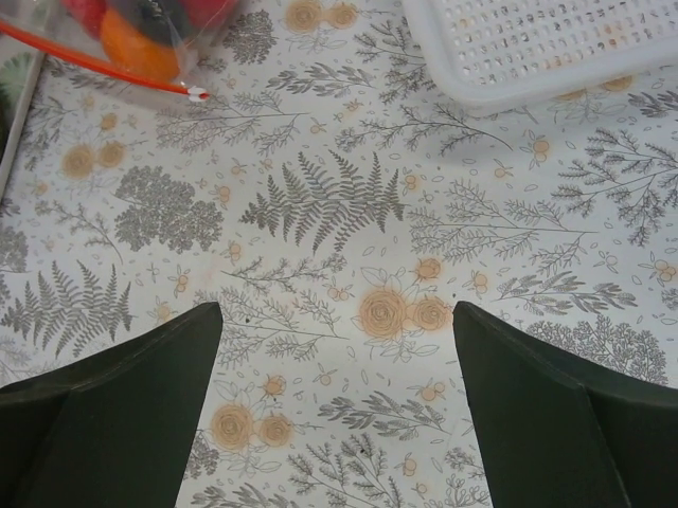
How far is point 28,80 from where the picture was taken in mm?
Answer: Around 465 mm.
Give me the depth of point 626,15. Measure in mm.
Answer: Around 365 mm.
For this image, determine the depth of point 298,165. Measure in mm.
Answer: Around 402 mm.
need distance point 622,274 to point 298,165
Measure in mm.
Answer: Around 297 mm.
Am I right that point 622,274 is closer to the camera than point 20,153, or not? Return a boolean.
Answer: True
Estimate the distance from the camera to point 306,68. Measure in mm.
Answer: Around 416 mm.
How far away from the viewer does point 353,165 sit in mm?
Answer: Around 392 mm.
